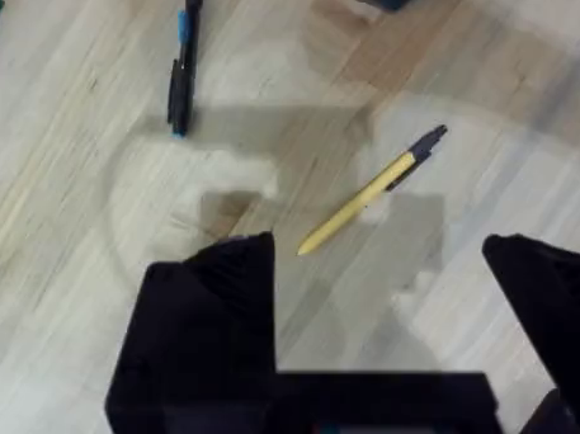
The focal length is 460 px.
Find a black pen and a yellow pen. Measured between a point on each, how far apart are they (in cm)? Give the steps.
Black pen: pixel (184, 65), depth ~ 33.8 cm
Yellow pen: pixel (410, 160), depth ~ 34.9 cm
Difference across the image ~ 18.2 cm
Depth difference = 34.9 - 33.8 = 1.1 cm
Straight-line distance = sqrt(difference across the image**2 + depth difference**2) = sqrt(18.2**2 + 1.1**2) = 18.2 cm
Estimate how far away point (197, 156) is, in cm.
35.2
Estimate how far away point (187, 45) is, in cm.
33.8
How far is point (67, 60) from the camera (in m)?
0.34
